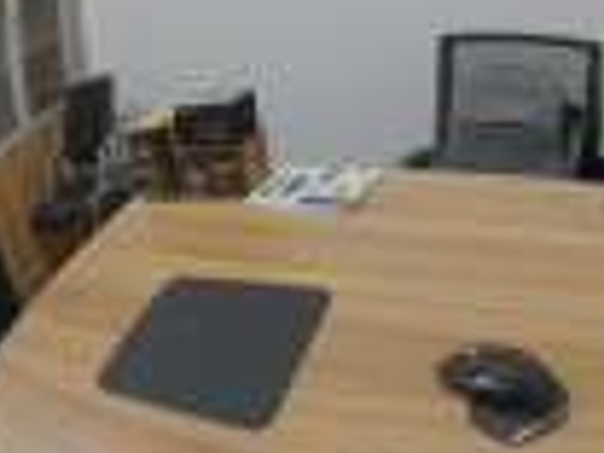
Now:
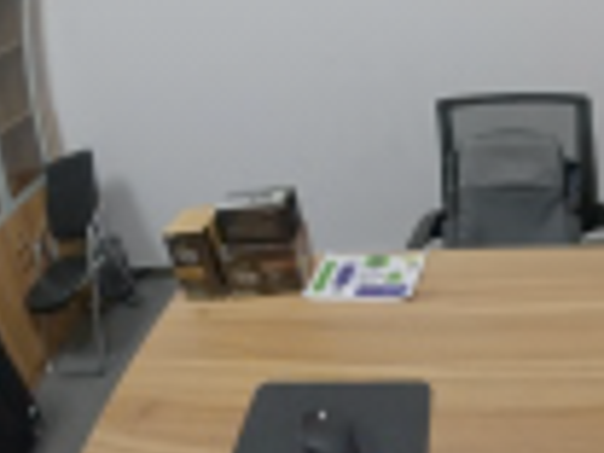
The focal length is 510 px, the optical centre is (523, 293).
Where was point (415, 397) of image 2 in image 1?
[311, 303]
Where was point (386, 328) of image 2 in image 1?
[312, 235]
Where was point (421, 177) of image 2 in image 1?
[434, 125]
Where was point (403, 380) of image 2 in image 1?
[306, 285]
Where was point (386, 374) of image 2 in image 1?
[292, 279]
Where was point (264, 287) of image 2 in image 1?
[211, 189]
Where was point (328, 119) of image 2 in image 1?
[345, 59]
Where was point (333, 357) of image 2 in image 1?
[250, 258]
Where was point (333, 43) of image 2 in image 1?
out of view
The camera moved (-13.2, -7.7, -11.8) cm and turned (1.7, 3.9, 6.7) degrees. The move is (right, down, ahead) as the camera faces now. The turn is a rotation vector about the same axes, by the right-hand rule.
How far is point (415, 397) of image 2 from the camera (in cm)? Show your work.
In image 1: (311, 303)
Lens distortion: too large to triangulate
Estimated depth ≈ 64.3 cm
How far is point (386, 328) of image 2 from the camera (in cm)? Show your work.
In image 1: (312, 235)
Lens distortion: too large to triangulate
Estimated depth ≈ 75.9 cm
